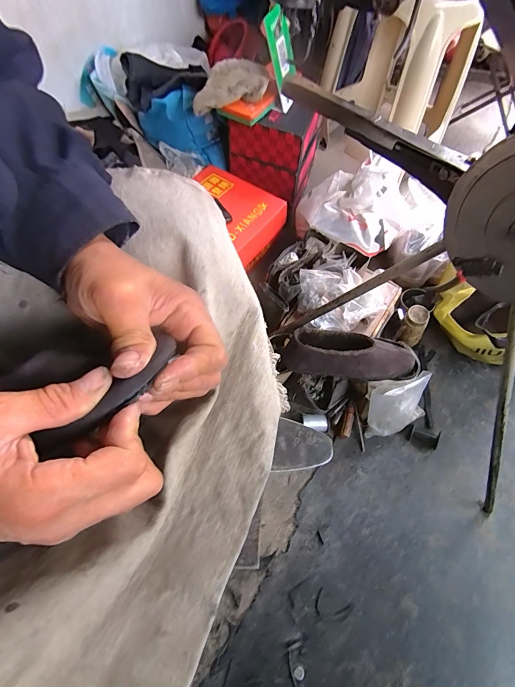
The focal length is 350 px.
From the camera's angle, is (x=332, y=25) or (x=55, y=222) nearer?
(x=55, y=222)

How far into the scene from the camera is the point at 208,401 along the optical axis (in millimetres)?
291

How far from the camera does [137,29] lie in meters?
0.86

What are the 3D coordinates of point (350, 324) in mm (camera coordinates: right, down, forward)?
(179, -33, 648)

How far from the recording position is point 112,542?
22.6 centimetres

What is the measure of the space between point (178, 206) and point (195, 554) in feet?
0.89

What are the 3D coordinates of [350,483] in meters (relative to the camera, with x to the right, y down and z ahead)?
(0.167, 0.250, 0.591)

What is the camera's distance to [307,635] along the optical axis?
0.48 metres

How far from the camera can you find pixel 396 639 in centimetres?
47.3

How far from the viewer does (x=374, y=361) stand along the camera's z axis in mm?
577

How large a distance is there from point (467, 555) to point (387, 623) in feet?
0.56

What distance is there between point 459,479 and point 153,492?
0.60 m

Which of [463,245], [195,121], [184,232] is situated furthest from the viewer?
[195,121]

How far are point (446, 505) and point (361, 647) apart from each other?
0.26 meters

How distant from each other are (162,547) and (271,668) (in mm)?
386

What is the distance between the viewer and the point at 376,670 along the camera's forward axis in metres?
0.45

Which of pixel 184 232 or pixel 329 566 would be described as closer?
pixel 184 232

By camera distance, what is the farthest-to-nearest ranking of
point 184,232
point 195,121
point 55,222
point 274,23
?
point 195,121, point 274,23, point 184,232, point 55,222

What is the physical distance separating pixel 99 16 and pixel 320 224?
59.4 centimetres

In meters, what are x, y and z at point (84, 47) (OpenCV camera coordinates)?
(-0.333, -0.579, 0.791)

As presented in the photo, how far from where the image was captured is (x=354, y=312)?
25.24 inches

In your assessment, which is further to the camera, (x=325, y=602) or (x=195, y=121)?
(x=195, y=121)

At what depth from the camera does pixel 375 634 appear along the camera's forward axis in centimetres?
48.0
